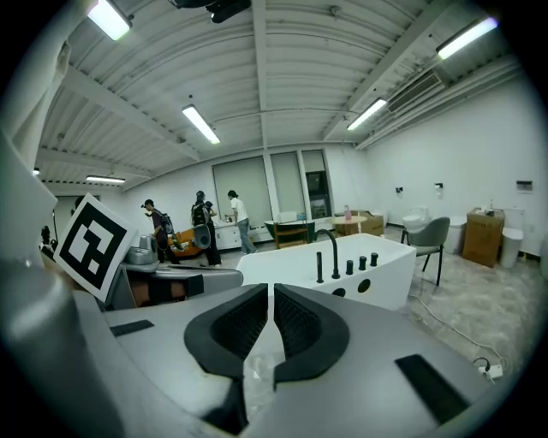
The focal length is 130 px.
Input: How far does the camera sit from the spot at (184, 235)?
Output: ~10.7 feet
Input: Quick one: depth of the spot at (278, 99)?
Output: ~5.6 feet
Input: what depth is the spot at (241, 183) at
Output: ~11.3 feet
